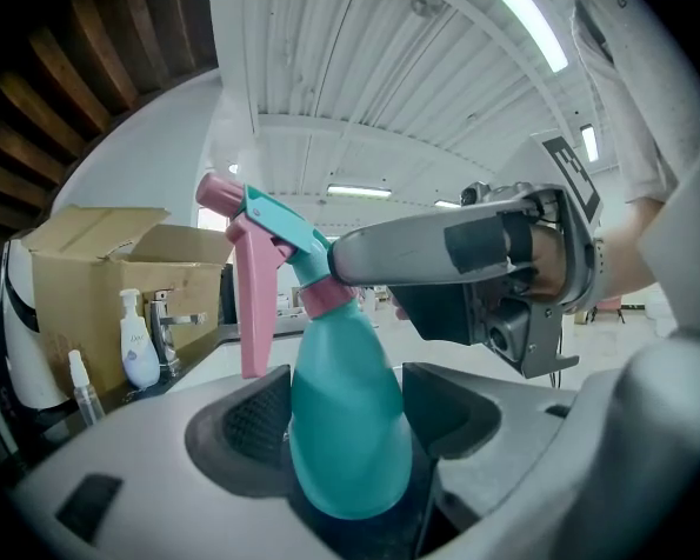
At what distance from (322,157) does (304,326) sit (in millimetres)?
2546

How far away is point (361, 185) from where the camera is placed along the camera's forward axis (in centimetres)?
312.6

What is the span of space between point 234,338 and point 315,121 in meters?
2.184

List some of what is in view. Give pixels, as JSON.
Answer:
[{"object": "pink trigger", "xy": [254, 299]}]

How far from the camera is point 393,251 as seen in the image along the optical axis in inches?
2.72

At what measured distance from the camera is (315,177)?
2720 millimetres

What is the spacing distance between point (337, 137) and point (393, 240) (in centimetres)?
230.0

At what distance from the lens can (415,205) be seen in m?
4.070

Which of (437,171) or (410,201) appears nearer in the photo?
(437,171)

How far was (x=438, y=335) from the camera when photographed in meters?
0.138

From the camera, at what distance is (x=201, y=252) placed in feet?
2.239

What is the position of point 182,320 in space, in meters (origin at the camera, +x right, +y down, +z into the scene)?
(-0.359, 0.088, 0.289)

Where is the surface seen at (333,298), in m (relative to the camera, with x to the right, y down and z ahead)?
(-0.009, 0.010, 0.097)

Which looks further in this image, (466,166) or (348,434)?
(466,166)

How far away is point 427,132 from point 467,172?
42.68 inches

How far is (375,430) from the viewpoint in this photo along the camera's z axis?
0.084 m

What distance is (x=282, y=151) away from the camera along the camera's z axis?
1.991m

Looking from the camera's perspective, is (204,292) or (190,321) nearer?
(190,321)
